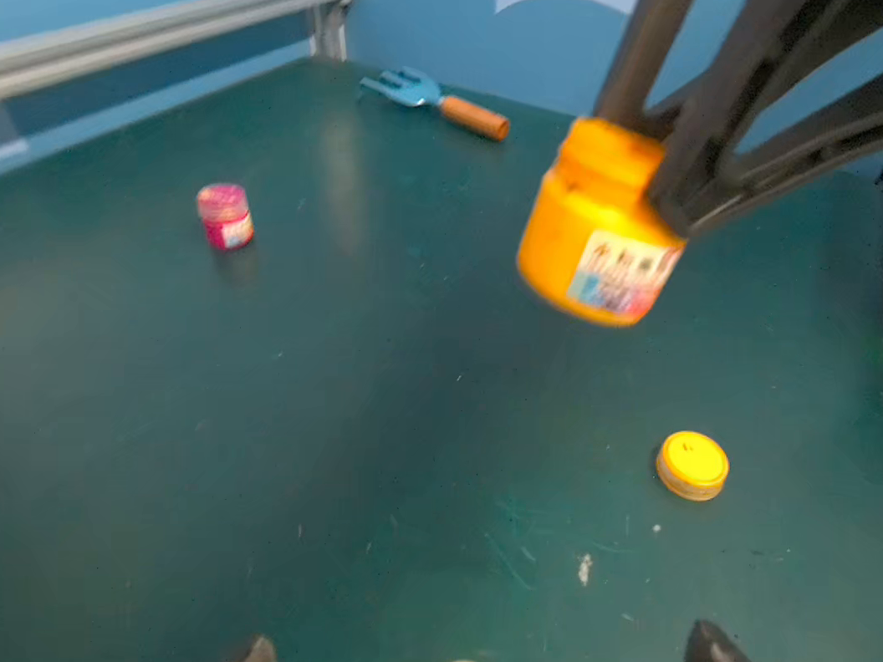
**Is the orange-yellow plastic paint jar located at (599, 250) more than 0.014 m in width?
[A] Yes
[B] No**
A

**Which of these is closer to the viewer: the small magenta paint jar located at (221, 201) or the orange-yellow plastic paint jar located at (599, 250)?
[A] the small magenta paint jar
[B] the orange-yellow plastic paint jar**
B

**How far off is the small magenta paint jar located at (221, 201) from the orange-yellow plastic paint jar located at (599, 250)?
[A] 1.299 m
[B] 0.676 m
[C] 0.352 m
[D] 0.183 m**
C

